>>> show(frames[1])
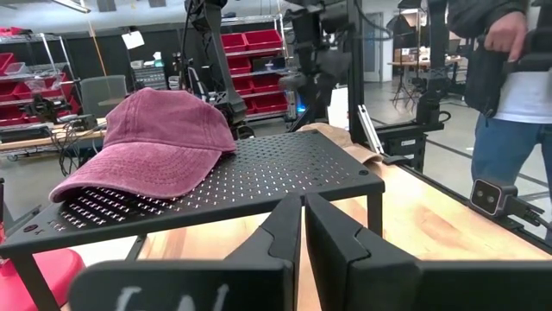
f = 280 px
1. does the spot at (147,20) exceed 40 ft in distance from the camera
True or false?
False.
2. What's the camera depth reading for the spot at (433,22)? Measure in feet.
2.4 ft.
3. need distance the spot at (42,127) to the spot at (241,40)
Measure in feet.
10.5 ft.
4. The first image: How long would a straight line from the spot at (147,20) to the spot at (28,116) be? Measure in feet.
9.5 ft.
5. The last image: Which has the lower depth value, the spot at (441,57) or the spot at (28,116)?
The spot at (441,57).
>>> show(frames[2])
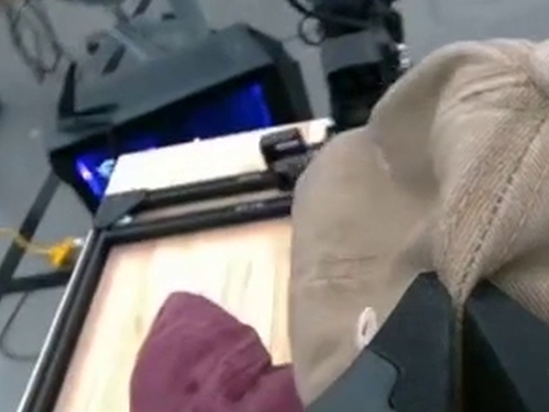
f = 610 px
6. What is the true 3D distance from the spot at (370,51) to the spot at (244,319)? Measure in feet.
1.1 ft.
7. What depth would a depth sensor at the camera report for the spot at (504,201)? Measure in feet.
0.3 ft.
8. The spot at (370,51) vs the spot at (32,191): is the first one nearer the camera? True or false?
True.
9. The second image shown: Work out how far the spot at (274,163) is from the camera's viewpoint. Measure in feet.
1.7 ft.
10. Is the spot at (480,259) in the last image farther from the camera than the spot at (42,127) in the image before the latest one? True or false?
False.
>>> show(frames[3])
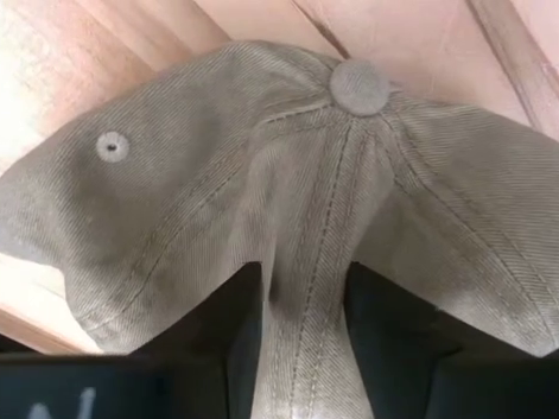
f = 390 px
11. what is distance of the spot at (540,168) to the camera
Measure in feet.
0.3 ft.
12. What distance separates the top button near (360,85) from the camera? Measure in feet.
0.3 ft.
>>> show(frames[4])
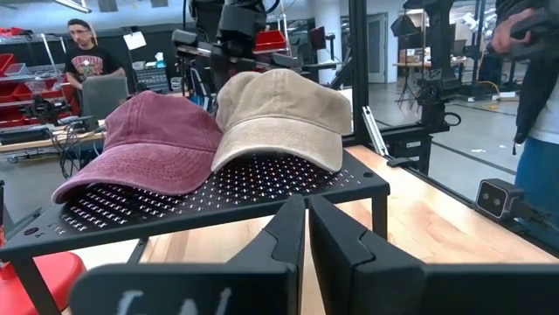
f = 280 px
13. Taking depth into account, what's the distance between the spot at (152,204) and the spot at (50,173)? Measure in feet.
14.5 ft.
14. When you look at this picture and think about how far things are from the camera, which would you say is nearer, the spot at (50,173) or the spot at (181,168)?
The spot at (181,168).
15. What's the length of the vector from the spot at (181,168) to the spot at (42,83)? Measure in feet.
16.7 ft.
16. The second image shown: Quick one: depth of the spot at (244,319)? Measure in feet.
2.2 ft.
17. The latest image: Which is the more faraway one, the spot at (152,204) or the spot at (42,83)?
The spot at (42,83).
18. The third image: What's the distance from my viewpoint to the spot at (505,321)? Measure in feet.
0.3 ft.
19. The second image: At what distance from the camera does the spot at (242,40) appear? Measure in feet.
5.0 ft.
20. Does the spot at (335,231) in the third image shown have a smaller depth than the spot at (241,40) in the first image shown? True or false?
True.
